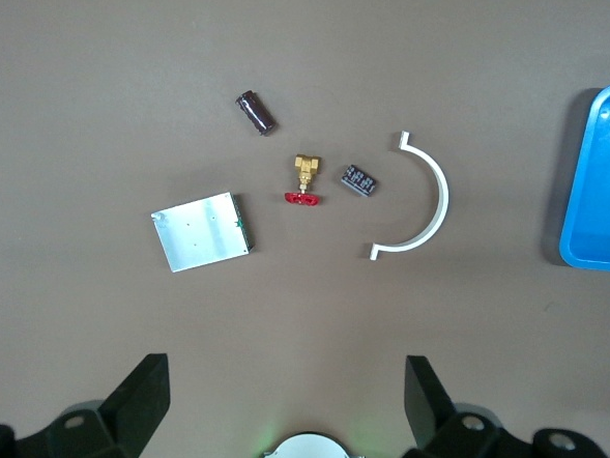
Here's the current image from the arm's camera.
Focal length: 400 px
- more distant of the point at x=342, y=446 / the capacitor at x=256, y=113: The point at x=342, y=446
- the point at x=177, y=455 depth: 75.8 centimeters
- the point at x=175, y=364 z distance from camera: 71.3 centimeters
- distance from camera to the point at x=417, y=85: 57.7 centimeters
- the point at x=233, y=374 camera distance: 70.9 centimeters
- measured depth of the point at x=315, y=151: 61.1 centimeters
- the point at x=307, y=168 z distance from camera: 59.4 centimeters
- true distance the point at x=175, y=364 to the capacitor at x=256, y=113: 45.6 centimeters
